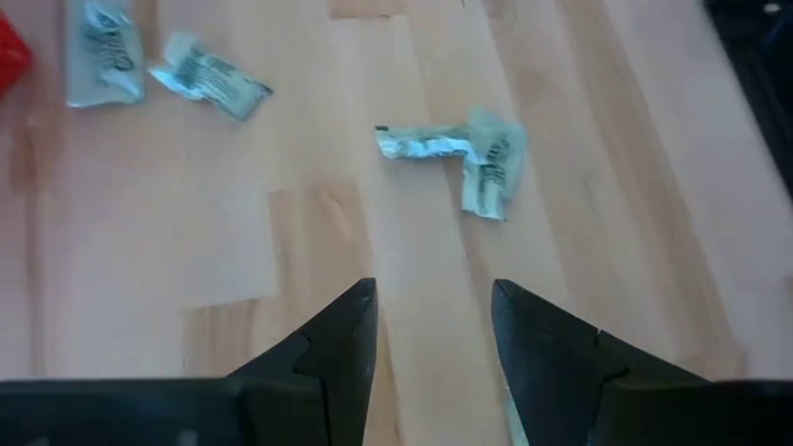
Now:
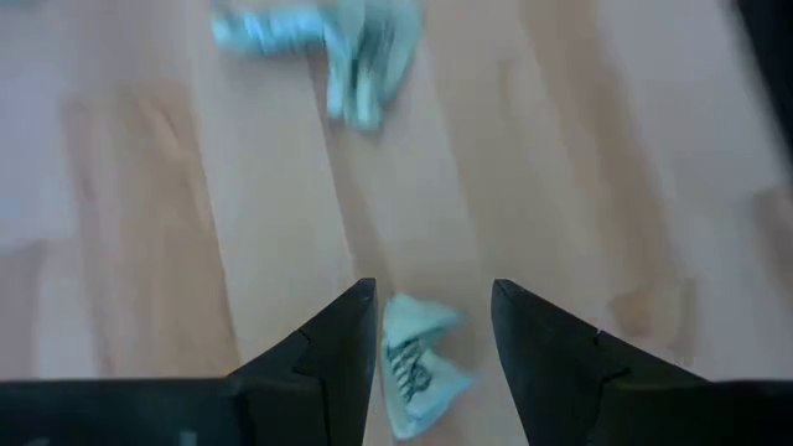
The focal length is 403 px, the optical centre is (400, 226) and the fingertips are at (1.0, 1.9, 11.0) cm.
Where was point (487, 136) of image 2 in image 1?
[580, 229]
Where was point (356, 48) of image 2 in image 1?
[484, 159]
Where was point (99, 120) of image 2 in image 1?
[293, 206]
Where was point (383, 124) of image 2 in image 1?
[502, 216]
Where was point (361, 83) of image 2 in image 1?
[487, 184]
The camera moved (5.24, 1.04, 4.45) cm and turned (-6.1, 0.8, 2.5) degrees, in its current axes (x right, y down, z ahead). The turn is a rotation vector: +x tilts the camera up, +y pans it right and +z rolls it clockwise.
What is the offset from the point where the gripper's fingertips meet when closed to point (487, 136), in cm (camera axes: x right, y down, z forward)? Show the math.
Match in image 1: (580, 229)
Lens distortion: small
Without the rotation = (580, 229) rotated by (6.1, -0.8, -2.5) degrees = (573, 178)
Disparity in x = 573 − 487 = 86 px
Pixels from centre = 573 − 400 = 173 px
Depth = (focal length × move right − pixels from centre × move ahead) / disparity = (403 × 5.24 − 173 × 4.45) / 86 = (2111.72 − 769.85) / 86 = 1341.87 / 86 = 15.6 cm
Right of the camera = (x − centre x) × depth / focal length = (487 − 400) × 15.6 / 403 = 3.4 cm
Down from the camera = (y − centre y) × depth / focal length = (136 − 226) × 15.6 / 403 = -3.5 cm
Offset = (right, down, depth) − fingertips = (3.4, -3.5, 15.6) − (1.0, 1.9, 11.0) = (2.4, -5.4, 4.6) cm
Would the fingertips close on that exact spot? no
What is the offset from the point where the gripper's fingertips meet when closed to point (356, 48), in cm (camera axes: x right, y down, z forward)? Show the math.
Match in image 1: (484, 159)
Lens distortion: small
Without the rotation = (484, 159) rotated by (6.1, -0.8, -2.5) degrees = (476, 111)
Disparity in x = 476 − 356 = 120 px
Pixels from centre = 476 − 400 = 76 px
Depth = (focal length × move right − pixels from centre × move ahead) / disparity = (403 × 5.24 − 76 × 4.45) / 120 = (2111.72 − 338.2) / 120 = 1773.52 / 120 = 14.8 cm
Right of the camera = (x − centre x) × depth / focal length = (356 − 400) × 14.8 / 403 = -1.6 cm
Down from the camera = (y − centre y) × depth / focal length = (48 − 226) × 14.8 / 403 = -6.5 cm
Offset = (right, down, depth) − fingertips = (-1.6, -6.5, 14.8) − (1.0, 1.9, 11.0) = (-2.6, -8.4, 3.8) cm
Would the fingertips close on that exact spot? no
